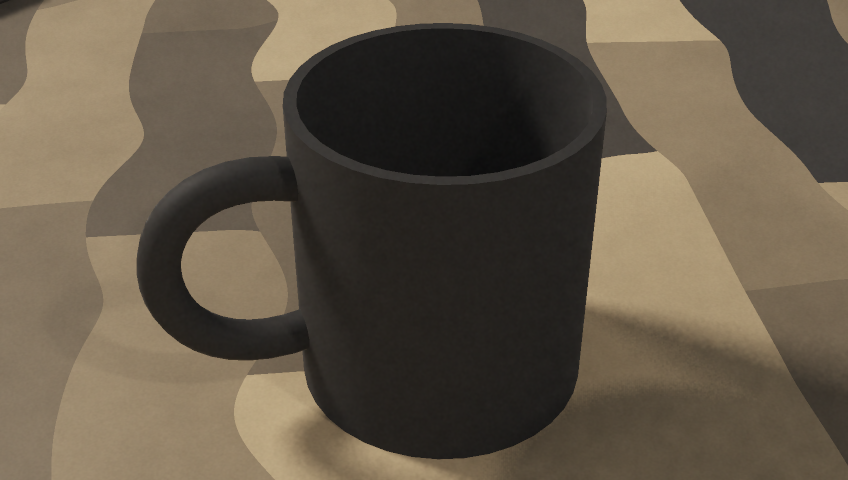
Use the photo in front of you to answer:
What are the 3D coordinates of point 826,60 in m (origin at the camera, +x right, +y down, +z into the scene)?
(0.152, -0.068, 0.441)

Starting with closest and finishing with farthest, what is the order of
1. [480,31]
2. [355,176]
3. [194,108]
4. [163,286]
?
[355,176] < [163,286] < [480,31] < [194,108]

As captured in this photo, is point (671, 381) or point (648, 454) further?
point (671, 381)

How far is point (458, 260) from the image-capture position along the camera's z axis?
0.798 feet

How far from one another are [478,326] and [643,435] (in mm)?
59

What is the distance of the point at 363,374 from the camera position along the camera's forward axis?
269 mm

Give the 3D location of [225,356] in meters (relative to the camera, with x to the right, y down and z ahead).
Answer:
(-0.047, 0.028, 0.278)

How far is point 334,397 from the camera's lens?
11.12 inches

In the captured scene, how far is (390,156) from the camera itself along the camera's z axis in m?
0.31

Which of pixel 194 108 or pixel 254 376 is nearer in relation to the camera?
pixel 254 376

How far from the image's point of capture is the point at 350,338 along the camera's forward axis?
265 mm

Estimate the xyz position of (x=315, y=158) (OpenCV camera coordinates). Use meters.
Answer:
(-0.023, -0.017, 0.243)

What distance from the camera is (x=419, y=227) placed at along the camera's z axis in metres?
0.24

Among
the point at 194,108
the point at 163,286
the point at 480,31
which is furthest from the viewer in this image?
the point at 194,108

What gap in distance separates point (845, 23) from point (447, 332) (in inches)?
11.30

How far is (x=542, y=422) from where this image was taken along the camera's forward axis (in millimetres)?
285

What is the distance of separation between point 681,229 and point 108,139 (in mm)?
191

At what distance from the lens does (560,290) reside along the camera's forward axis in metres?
0.26

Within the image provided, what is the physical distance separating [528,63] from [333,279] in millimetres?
74

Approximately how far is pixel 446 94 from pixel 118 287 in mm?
110

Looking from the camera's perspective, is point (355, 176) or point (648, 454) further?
point (648, 454)

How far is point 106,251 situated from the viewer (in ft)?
1.13

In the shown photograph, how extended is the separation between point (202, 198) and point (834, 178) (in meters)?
0.22
